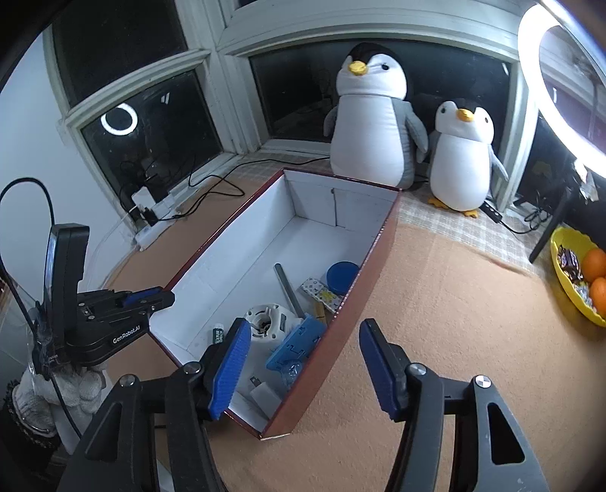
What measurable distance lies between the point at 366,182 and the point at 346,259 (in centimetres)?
11.9

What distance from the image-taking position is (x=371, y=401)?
221 millimetres

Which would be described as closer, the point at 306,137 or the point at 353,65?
the point at 353,65

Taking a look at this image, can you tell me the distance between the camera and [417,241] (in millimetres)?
350

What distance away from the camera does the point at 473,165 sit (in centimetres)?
29.3

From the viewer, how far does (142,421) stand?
50mm

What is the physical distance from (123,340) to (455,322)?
36.6 cm

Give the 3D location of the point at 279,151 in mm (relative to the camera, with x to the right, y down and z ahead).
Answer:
(-74, -332, 642)

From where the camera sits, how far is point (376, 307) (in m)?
0.294

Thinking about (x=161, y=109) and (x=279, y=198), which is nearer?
(x=279, y=198)

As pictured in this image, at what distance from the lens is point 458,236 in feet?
1.126

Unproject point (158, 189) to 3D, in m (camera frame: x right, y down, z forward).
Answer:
(-0.358, -0.181, 0.474)

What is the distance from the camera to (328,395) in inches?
9.24

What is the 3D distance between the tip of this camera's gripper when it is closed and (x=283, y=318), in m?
0.128

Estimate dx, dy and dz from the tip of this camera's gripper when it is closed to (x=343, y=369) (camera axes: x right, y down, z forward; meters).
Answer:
(0.045, 0.089, 0.122)

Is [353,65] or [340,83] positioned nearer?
[353,65]

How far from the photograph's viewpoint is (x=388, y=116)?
32.4cm

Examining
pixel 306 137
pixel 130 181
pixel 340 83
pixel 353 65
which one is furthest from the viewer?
pixel 306 137

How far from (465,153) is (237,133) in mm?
619

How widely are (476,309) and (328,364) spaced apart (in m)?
0.221

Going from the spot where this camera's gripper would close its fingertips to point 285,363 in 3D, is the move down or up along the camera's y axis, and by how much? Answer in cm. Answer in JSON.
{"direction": "down", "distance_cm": 7.6}

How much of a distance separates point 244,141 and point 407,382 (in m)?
0.754

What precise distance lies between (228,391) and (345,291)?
0.784ft

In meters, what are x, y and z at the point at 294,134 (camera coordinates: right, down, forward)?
(-0.030, -0.383, 0.626)

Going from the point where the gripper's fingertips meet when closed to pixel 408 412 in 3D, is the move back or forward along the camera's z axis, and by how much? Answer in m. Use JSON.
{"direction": "back", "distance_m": 0.070}

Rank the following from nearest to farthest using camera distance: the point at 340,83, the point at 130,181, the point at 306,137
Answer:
the point at 340,83 → the point at 130,181 → the point at 306,137

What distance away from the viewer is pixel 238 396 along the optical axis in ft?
0.779
